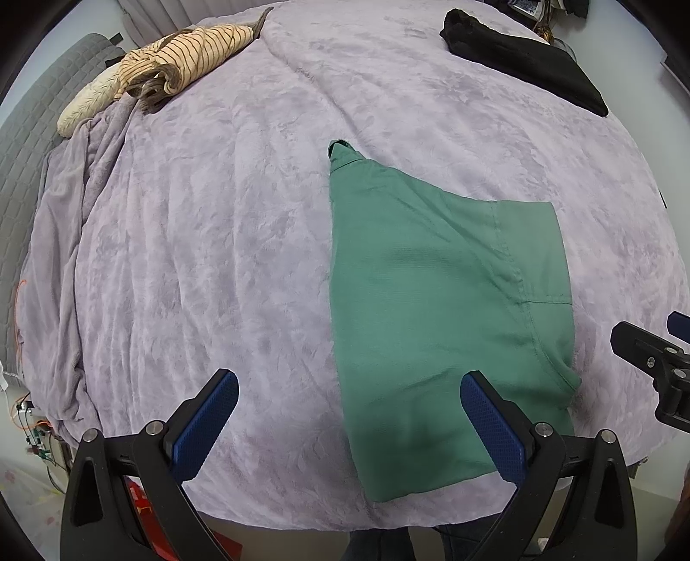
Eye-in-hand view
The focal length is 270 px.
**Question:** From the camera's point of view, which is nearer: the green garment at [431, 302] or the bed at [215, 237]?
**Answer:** the green garment

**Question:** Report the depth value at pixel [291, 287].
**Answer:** 28.2 centimeters

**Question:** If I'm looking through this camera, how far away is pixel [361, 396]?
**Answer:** 22.4 centimeters

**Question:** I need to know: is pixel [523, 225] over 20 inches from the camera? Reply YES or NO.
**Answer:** NO

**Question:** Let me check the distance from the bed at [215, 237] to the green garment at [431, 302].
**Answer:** 27.8 centimeters

